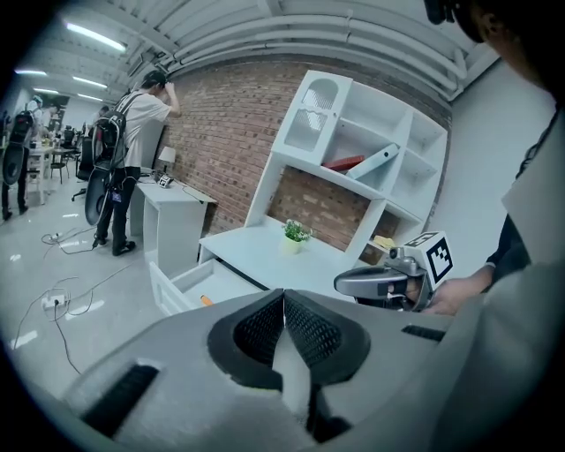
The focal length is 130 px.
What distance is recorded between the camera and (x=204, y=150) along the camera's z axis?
4.105 feet

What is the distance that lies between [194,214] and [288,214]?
828 millimetres

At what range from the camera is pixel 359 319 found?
53 mm

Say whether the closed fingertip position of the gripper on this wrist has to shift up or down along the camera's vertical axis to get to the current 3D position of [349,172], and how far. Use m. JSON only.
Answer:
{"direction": "up", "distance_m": 0.334}

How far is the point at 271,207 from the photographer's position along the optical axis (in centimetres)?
111.8

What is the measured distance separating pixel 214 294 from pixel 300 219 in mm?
789

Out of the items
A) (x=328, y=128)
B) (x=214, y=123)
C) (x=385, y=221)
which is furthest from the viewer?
(x=214, y=123)

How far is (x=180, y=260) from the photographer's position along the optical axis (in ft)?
3.601

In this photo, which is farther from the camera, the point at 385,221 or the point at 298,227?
the point at 385,221

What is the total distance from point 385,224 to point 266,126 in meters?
1.281

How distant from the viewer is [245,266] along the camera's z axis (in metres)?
0.499

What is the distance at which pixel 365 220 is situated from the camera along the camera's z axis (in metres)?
0.792

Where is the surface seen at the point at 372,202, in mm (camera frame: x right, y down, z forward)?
(599, -144, 772)

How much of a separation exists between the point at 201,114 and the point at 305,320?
206.0 cm

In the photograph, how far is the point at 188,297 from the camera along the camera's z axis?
1.473ft

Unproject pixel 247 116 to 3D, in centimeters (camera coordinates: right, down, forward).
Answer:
(-32.5, -103.5, 106.0)

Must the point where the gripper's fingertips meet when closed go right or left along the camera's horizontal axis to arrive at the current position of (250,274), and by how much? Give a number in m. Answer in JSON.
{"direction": "left", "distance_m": 0.124}

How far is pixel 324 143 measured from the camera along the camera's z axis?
63.7cm

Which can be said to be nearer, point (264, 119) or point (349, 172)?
point (349, 172)

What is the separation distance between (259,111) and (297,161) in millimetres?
766

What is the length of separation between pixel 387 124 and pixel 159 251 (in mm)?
2009

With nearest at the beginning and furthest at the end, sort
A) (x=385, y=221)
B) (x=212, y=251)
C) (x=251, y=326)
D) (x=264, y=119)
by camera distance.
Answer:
(x=251, y=326) → (x=212, y=251) → (x=385, y=221) → (x=264, y=119)

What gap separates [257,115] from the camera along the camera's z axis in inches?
40.68

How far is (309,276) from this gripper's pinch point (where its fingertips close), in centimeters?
54.5

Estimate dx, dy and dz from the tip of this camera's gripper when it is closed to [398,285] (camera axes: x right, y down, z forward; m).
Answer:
(0.156, 0.033, 0.033)

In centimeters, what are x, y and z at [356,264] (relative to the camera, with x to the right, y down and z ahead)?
(53.8, 28.8, 87.1)
